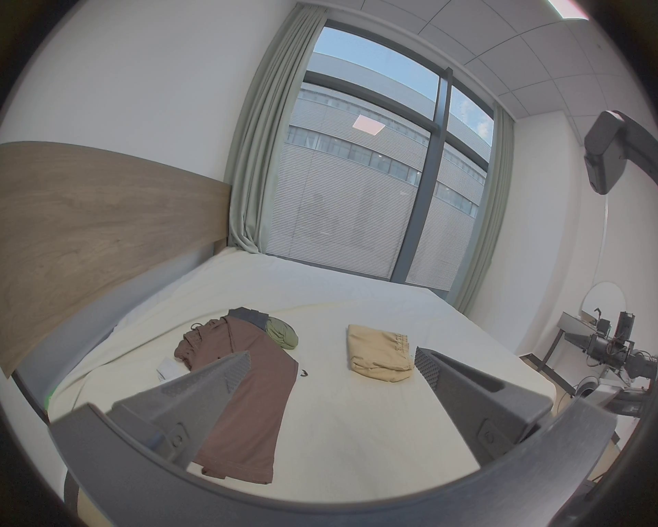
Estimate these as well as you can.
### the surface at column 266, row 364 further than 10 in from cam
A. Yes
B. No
A

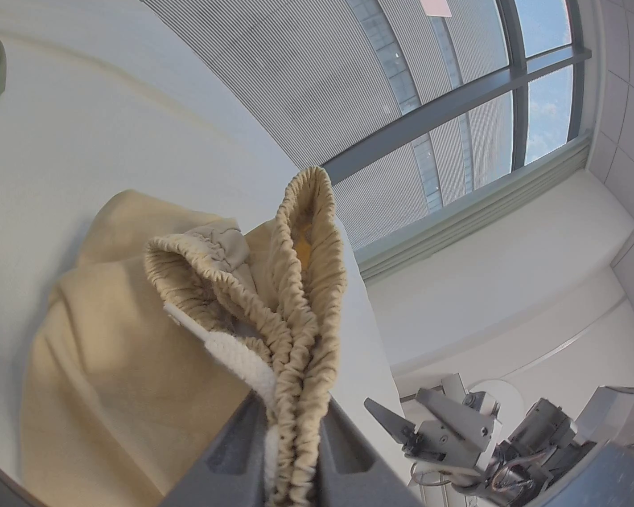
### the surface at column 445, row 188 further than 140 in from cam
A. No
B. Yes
A

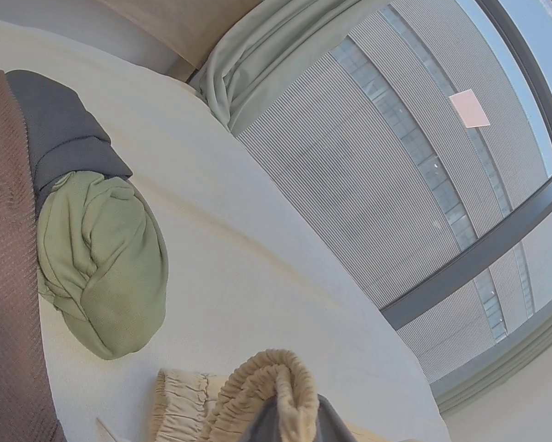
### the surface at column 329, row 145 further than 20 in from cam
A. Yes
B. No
A

